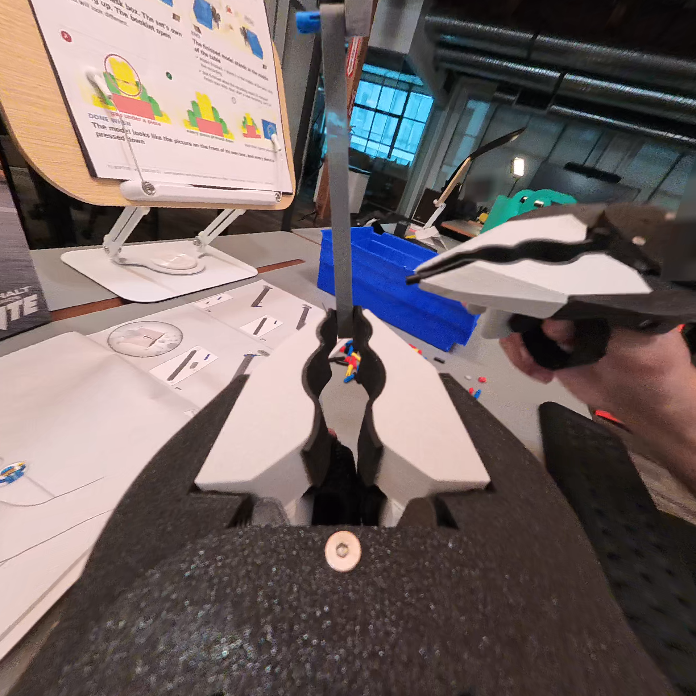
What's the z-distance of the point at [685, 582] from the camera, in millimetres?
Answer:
224 mm, roughly.
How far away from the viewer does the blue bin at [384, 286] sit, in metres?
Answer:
I'd estimate 0.478 m.
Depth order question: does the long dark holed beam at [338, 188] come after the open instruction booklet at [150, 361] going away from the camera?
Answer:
nope
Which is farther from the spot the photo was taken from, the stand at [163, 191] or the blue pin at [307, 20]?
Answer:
The stand.
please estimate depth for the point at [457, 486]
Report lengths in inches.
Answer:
That's 2.5 in.
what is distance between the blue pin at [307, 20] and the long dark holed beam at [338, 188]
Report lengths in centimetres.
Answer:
4.9 cm
